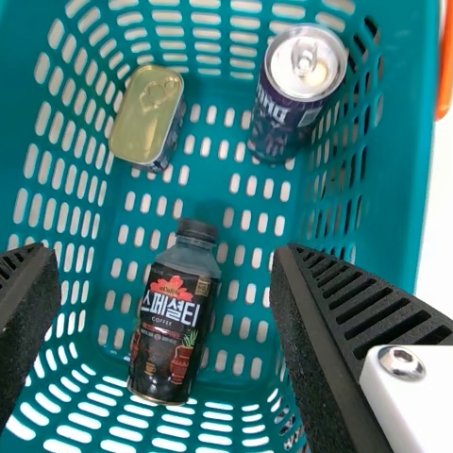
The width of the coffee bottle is 6.5 cm.
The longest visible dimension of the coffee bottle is 16.1 cm.
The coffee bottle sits 31.9 cm from the camera.
